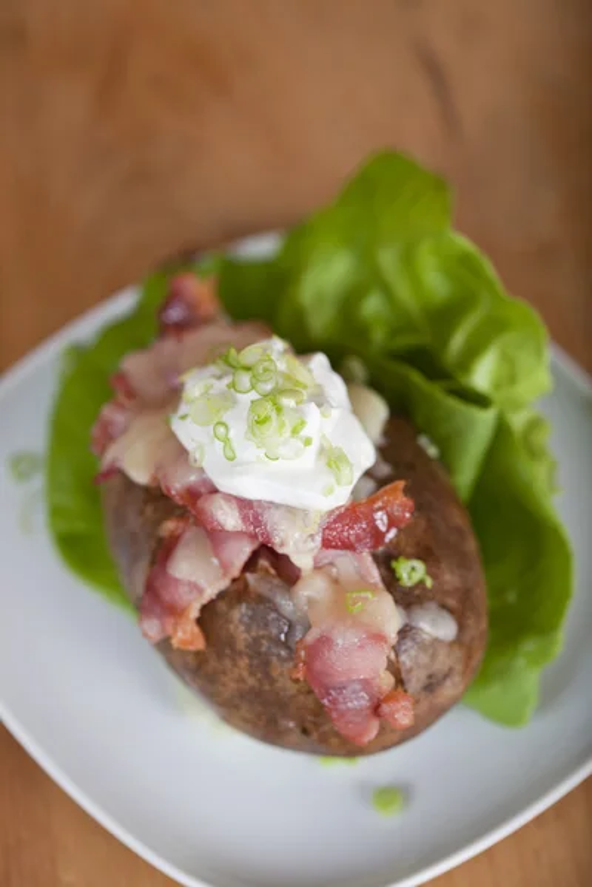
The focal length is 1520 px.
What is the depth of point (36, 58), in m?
0.473
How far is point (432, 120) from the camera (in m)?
0.466
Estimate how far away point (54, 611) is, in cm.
38.0
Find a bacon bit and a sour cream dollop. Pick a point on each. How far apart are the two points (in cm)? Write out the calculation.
Bacon bit: at (188, 580), depth ≈ 31.7 cm
Sour cream dollop: at (274, 427), depth ≈ 29.8 cm
Gap in the image plane ≈ 3.6 cm
Depth gap = 31.7 − 29.8 = 1.9 cm
Distance = √(gap in the image plane² + depth gap²) = √(3.6² + 1.9²) = 4.1 cm
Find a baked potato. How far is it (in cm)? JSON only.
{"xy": [270, 627], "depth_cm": 31.6}
